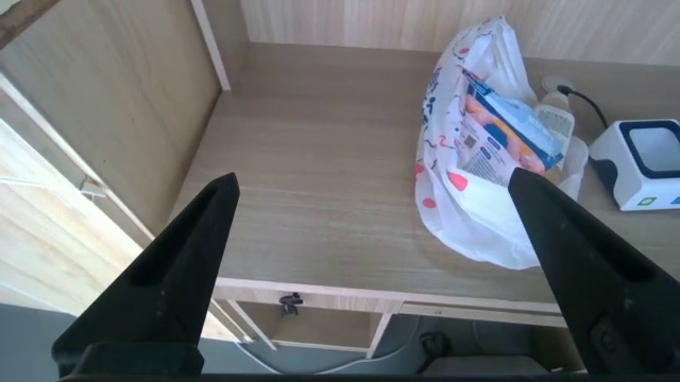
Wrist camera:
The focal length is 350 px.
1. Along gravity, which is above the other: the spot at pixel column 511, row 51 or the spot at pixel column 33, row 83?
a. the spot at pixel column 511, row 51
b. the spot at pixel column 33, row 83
b.
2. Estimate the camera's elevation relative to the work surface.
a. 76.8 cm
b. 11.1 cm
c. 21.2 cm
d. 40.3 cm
d.
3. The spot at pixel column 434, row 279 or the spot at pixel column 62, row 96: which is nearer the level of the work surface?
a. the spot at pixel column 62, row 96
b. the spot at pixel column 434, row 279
b.
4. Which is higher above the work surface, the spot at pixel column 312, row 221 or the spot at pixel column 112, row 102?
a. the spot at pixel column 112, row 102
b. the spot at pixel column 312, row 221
a.
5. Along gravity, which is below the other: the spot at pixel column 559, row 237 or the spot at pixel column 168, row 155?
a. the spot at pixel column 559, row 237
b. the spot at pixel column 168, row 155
b.
